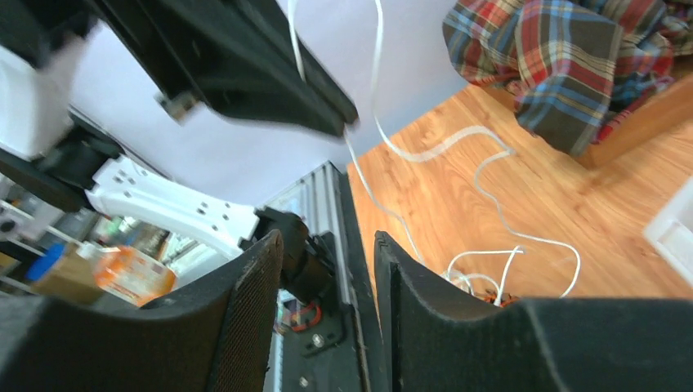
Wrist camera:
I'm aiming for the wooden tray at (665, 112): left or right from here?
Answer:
Right.
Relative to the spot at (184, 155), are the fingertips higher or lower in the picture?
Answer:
Lower.
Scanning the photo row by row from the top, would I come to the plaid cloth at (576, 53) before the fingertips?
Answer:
Yes.
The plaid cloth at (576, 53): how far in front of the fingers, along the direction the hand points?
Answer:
0.245 metres.
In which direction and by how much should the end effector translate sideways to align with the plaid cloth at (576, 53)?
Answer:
0.234 metres right.
